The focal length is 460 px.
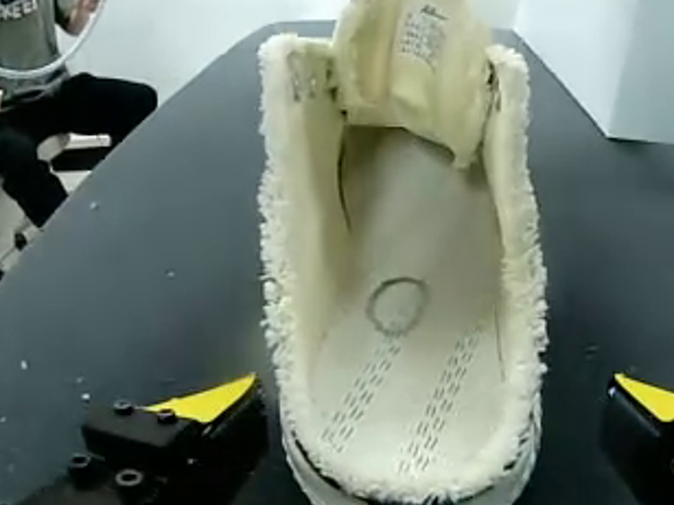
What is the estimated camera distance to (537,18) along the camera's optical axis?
469 mm

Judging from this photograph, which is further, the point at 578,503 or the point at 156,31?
the point at 156,31

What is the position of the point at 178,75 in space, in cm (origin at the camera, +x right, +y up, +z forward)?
(-64.0, 65.7, 161.6)

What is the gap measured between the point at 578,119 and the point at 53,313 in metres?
0.393

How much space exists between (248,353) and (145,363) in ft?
0.144

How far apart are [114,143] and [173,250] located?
1.360m

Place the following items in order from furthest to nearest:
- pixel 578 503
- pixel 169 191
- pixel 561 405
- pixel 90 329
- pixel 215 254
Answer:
1. pixel 169 191
2. pixel 215 254
3. pixel 90 329
4. pixel 561 405
5. pixel 578 503

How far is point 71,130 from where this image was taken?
1304 mm

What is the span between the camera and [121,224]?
0.248 meters

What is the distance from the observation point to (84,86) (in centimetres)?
123.2

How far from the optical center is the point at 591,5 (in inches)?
12.16

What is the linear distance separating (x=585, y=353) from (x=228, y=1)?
1619 millimetres

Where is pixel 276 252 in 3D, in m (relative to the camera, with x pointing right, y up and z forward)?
(-0.016, 0.000, 0.124)

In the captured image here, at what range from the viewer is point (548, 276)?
0.632 ft

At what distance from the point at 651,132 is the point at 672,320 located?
207 millimetres

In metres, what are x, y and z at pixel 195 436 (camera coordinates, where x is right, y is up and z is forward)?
(-0.029, -0.035, 0.082)

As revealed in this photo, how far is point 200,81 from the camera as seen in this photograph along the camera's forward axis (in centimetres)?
43.9

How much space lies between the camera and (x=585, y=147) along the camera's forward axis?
11.45 inches

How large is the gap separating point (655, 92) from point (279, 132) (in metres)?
0.301

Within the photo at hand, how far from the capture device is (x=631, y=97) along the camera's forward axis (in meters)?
0.279

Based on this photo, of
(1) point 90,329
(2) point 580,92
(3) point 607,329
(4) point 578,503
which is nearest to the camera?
(4) point 578,503

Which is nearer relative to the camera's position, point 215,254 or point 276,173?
point 276,173

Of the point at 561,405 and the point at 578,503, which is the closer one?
the point at 578,503
